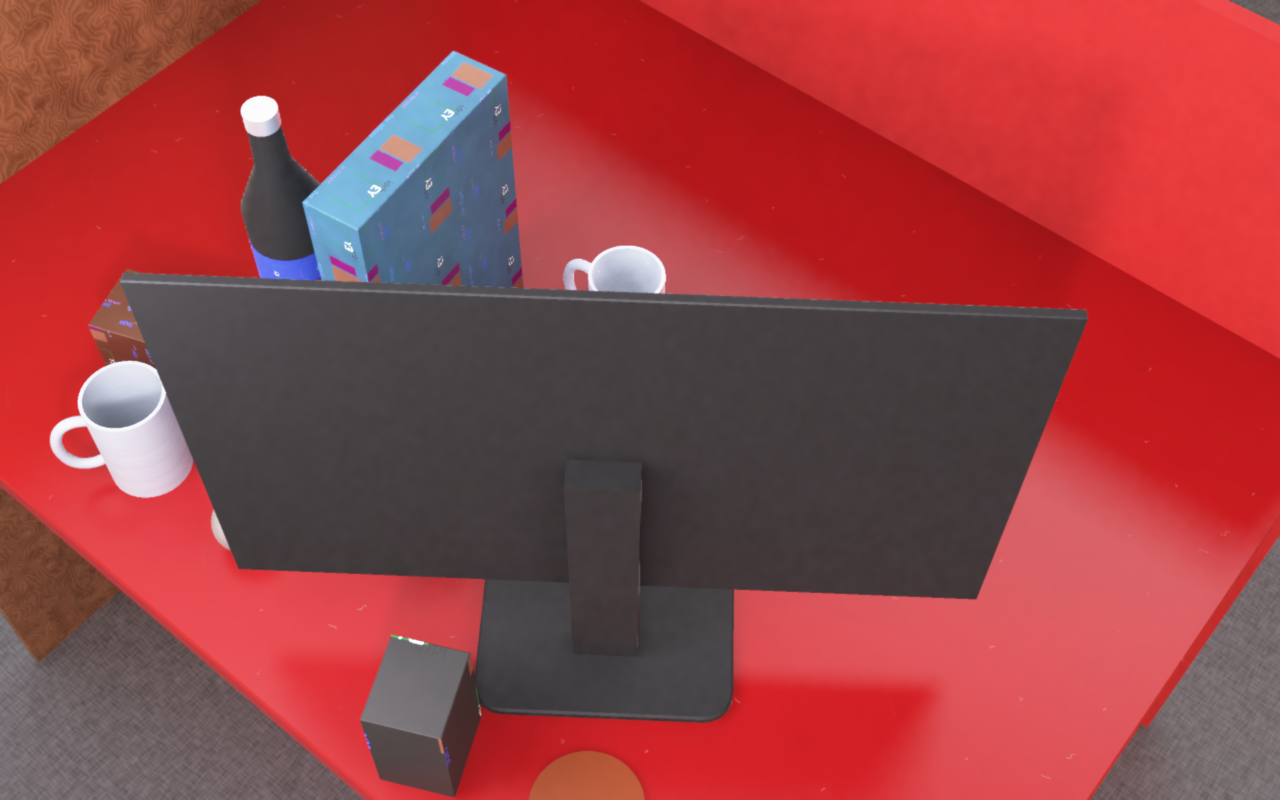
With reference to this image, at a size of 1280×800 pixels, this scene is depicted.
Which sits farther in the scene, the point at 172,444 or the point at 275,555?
the point at 172,444

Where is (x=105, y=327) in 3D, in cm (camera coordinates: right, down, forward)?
(-49.7, -6.7, 146.6)

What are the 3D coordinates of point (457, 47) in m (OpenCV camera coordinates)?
(-0.207, -0.400, 1.789)

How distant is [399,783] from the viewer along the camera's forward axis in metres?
1.290

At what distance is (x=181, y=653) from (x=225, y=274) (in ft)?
2.631

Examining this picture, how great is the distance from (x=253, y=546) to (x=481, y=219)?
365mm

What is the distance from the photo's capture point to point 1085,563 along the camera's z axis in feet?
4.648

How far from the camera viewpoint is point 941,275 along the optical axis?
5.267 ft

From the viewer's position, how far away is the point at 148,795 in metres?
2.082

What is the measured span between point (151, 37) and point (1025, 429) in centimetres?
110.3

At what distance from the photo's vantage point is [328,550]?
1.272 m

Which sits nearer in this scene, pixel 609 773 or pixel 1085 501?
pixel 609 773

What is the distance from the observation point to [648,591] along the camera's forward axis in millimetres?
1385

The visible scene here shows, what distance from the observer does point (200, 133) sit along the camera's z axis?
1.708 m

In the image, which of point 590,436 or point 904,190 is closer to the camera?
point 590,436

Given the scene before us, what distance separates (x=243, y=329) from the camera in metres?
1.031

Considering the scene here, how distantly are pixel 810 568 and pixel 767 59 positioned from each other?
0.714 m
